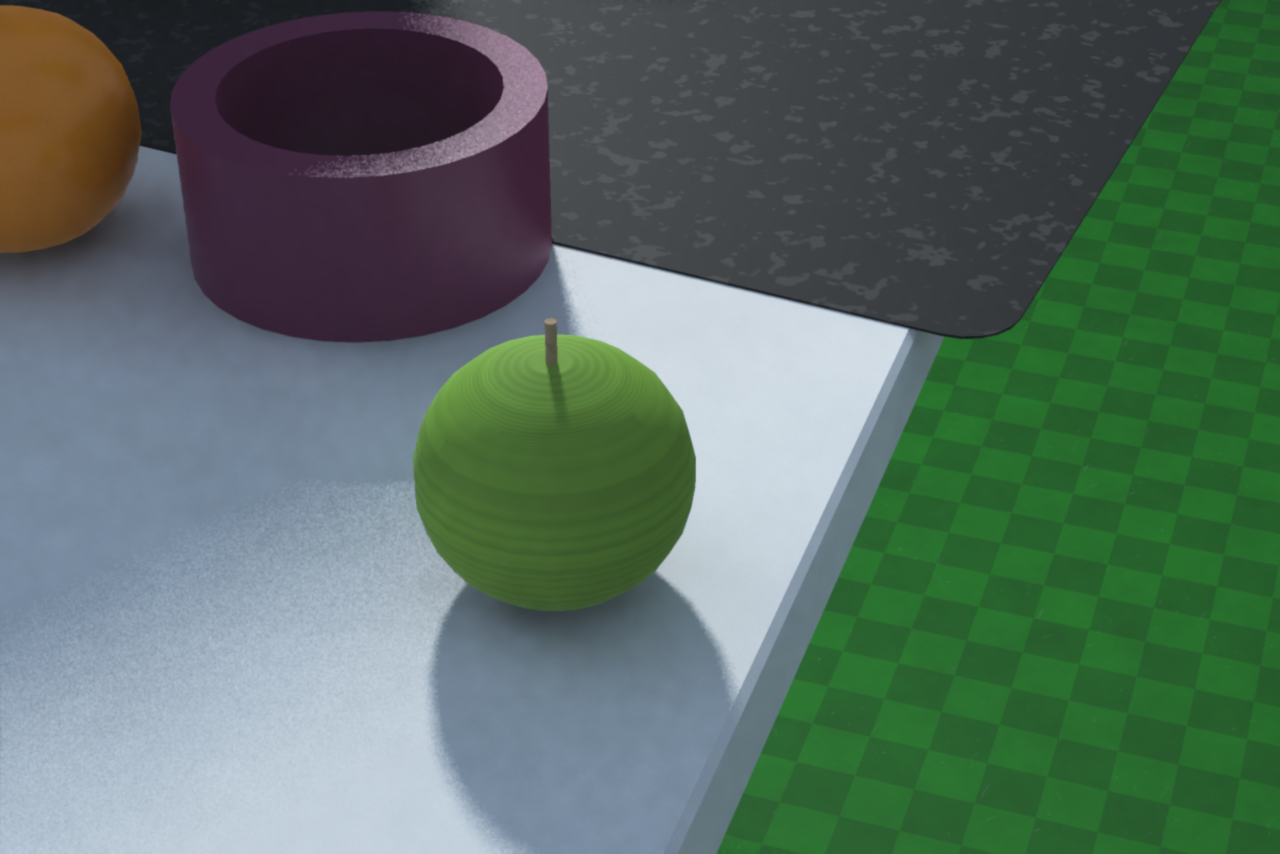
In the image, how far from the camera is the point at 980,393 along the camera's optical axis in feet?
6.691

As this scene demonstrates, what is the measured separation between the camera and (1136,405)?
202.3 centimetres

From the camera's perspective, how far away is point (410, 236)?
0.567 m

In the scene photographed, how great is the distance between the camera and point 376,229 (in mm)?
564

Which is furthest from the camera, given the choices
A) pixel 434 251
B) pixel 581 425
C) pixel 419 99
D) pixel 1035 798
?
pixel 1035 798

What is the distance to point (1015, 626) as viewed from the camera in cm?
176.7

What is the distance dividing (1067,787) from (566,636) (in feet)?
3.927

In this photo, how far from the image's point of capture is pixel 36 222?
0.595 metres

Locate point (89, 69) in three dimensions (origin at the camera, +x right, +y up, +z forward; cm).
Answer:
(-14.6, 9.5, 59.5)

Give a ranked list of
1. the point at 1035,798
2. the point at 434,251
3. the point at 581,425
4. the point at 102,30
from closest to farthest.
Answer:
the point at 581,425 < the point at 434,251 < the point at 102,30 < the point at 1035,798

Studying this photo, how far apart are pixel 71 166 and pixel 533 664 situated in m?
0.207

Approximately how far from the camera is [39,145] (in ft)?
1.915

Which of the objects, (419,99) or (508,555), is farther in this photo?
(419,99)

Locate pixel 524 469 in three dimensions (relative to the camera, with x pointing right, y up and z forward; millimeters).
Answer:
(-23, -9, 457)

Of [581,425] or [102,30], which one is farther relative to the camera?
[102,30]

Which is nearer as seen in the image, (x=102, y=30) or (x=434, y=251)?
(x=434, y=251)

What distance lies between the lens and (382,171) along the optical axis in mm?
557

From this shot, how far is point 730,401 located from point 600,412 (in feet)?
0.336

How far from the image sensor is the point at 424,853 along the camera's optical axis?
0.432 metres

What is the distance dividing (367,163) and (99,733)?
168 mm

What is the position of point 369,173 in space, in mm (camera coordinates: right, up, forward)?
(-67, 63, 556)

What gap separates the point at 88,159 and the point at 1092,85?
31.0 cm

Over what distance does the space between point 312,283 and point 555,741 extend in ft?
0.545
